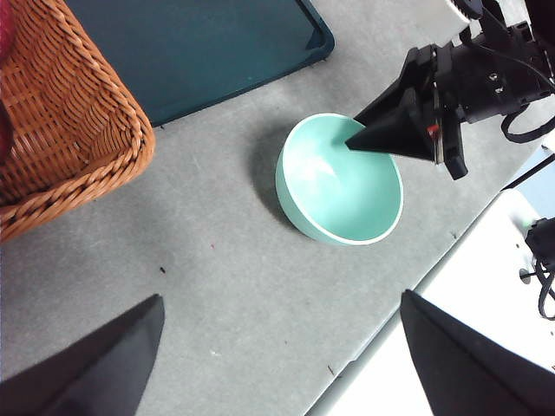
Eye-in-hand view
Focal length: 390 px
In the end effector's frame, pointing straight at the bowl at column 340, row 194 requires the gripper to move down.
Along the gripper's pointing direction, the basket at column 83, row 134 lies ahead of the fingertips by 18.0 centimeters.
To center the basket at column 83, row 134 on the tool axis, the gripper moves 14.5 centimeters to the left and 2.1 centimeters up.
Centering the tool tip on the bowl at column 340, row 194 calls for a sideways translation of 5.4 centimeters to the right.
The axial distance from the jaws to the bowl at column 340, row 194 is 26.0 centimeters.
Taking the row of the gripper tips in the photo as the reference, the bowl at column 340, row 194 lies above it.
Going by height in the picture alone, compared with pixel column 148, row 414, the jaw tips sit higher.
